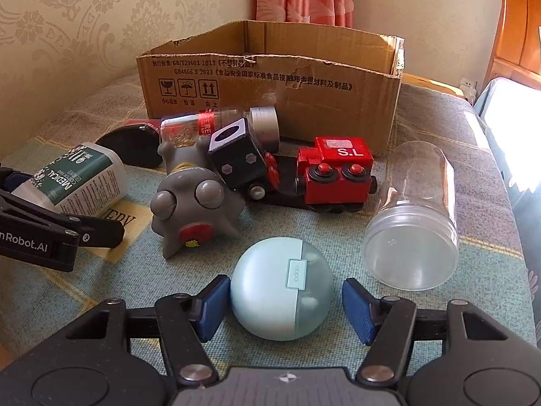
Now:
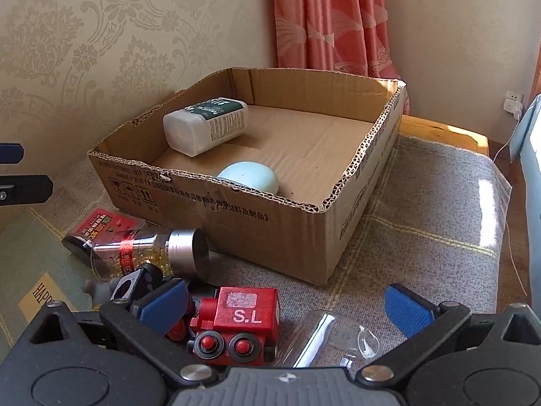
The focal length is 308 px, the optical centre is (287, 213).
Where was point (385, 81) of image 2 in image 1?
[386, 37]
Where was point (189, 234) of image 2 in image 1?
[270, 108]
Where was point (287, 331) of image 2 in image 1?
hidden
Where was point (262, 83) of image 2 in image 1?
[276, 34]
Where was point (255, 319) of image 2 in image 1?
[357, 153]
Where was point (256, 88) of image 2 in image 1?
[269, 39]
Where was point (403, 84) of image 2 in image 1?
[402, 41]
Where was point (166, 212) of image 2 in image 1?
[229, 103]
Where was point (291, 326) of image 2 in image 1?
hidden
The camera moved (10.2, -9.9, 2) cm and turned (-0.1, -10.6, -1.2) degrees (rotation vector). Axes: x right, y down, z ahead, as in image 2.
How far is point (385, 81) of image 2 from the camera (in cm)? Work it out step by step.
Same point in image 1: (386, 37)
Lens distortion: too large to triangulate
Depth by eye ≈ 32.5 cm
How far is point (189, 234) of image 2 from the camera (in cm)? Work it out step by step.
Same point in image 1: (270, 108)
Lens distortion: small
Without the rotation = (270, 108) rotated by (0.1, 10.6, 1.2) degrees = (329, 107)
Parallax in x = 329 - 189 = 140 px
Pixels from centre = 329 - 287 = 42 px
Depth = (focal length * move right - pixels from centre * move ahead) / parallax = (308 * 10.2 - 42 * 2) / 140 = (3141.6 - 84) / 140 = 3057.6 / 140 = 21.8 cm
